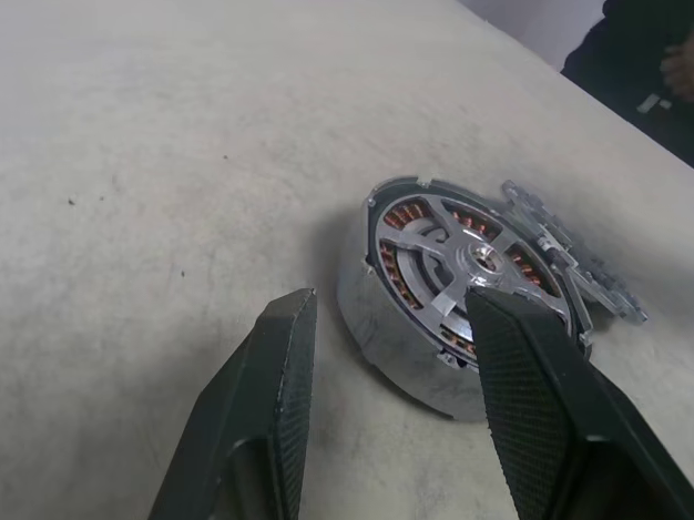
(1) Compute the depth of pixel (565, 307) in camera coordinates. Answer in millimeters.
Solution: Approximately 174 millimeters.
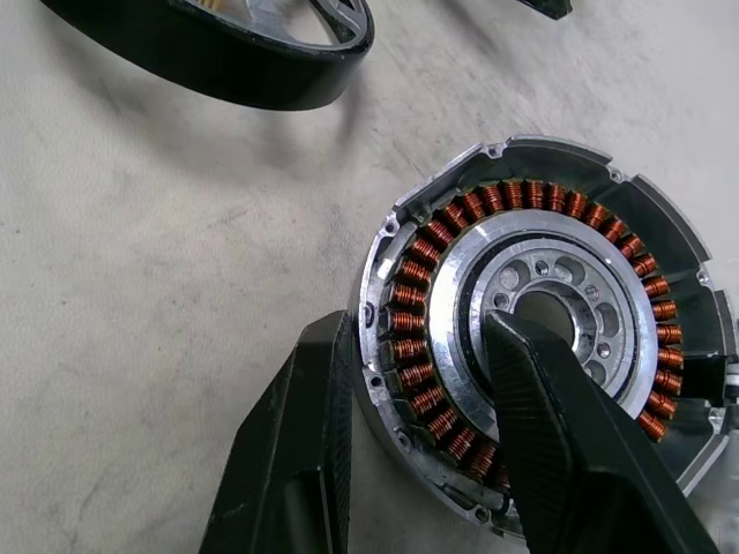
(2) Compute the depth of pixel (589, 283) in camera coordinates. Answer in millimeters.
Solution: Approximately 111 millimeters.
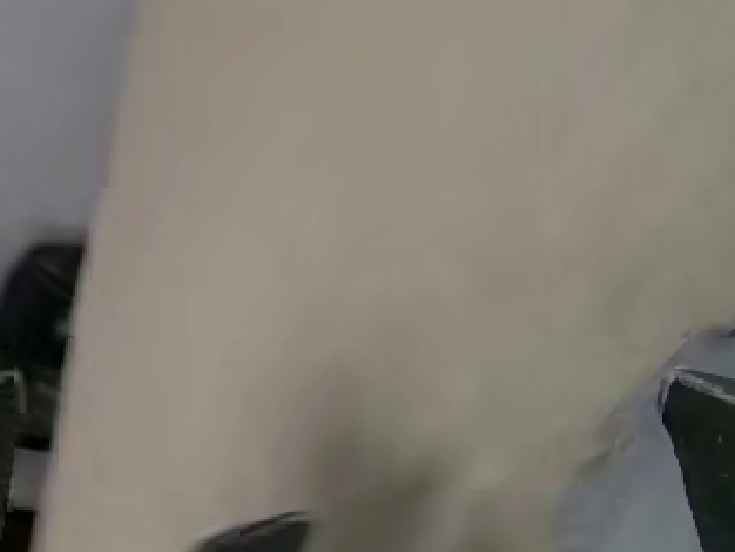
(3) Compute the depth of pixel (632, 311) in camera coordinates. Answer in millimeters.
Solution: Approximately 210 millimeters.
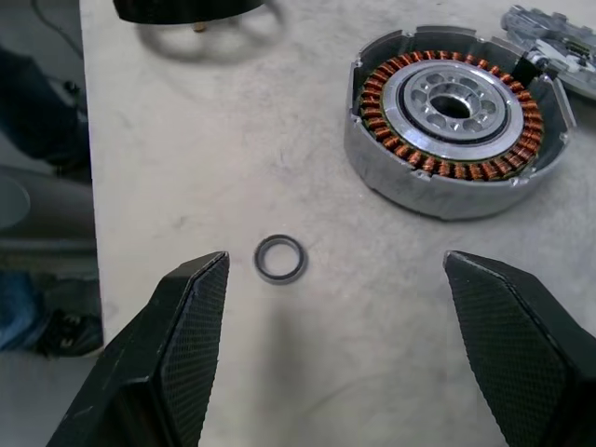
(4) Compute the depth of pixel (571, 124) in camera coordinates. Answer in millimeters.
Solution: Approximately 146 millimeters.
